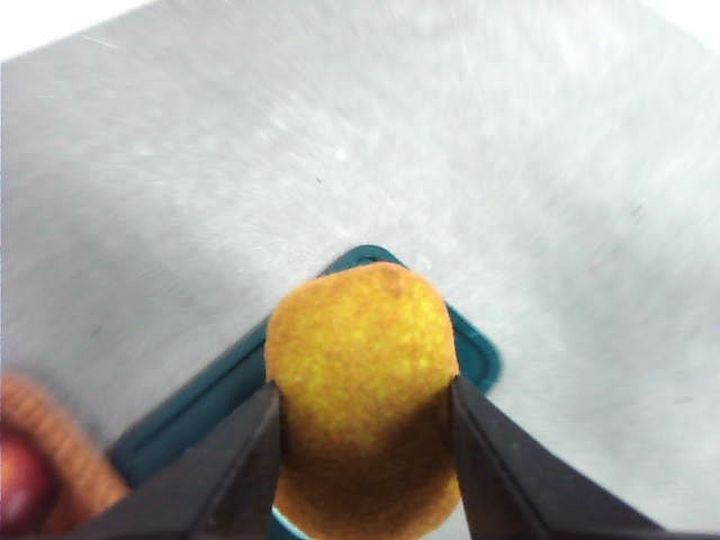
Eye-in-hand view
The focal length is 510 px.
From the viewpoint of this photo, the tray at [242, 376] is 38 centimetres away.
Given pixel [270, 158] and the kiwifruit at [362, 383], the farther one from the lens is pixel [270, 158].
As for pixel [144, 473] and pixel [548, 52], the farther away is pixel [548, 52].
